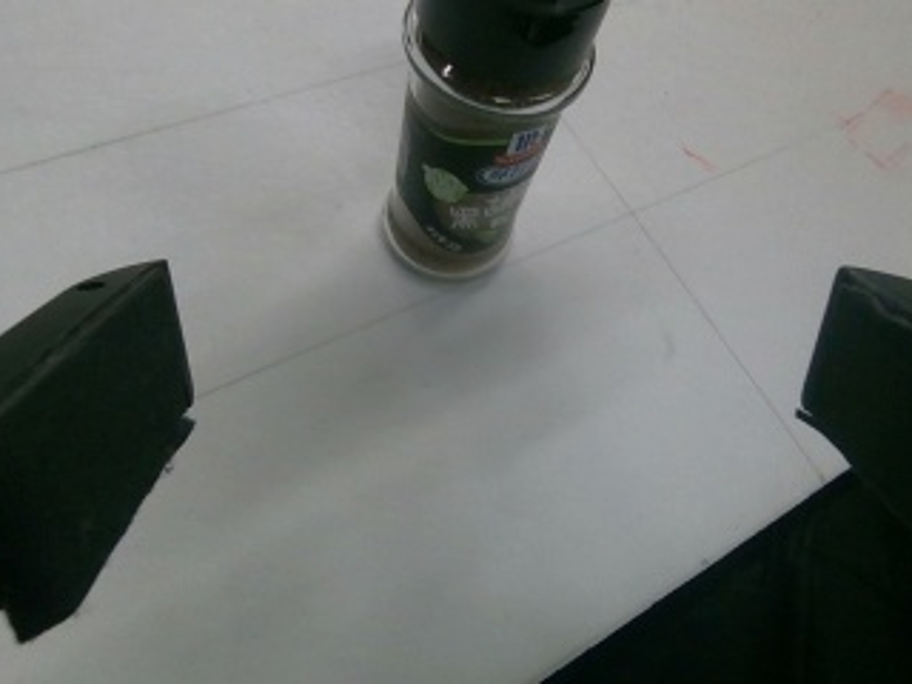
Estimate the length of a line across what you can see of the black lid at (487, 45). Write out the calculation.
Actual size ≈ 3.3 cm
Opposite edges: (426, 45), (591, 45)
Size in the image = 591 - 426 = 165 px
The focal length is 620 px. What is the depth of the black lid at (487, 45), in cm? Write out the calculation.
Depth = focal length * actual size / size in the image = 620 * 3.3 / 165 = 12.4 cm
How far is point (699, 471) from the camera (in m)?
0.181
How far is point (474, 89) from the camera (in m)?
0.126
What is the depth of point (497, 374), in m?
0.184
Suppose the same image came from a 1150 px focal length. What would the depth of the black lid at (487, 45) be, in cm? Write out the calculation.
Depth = focal length * actual size / size in the image = 1150 * 3.3 / 165 = 23.0 cm
